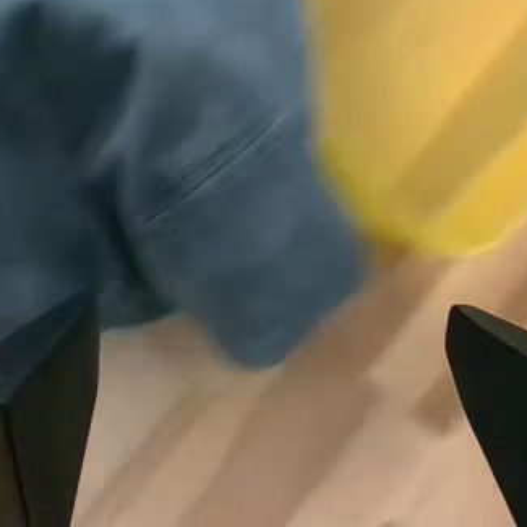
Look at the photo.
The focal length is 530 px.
Vertically, in the gripper's view, how far is the yellow bin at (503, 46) from the jaws' center line? Answer in inches.
Measured in the wrist cam image, the yellow bin's vertical distance from the end effector's aim line is 2.2 inches up.
For the yellow bin, what's the left/right correction for the gripper? Answer in inches.
With respect to the gripper tips, the lateral displacement of the yellow bin is 4.0 inches to the right.
how far ahead along the gripper direction is the yellow bin
Answer in inches.
The axial distance from the jaws to the yellow bin is 6.5 inches.
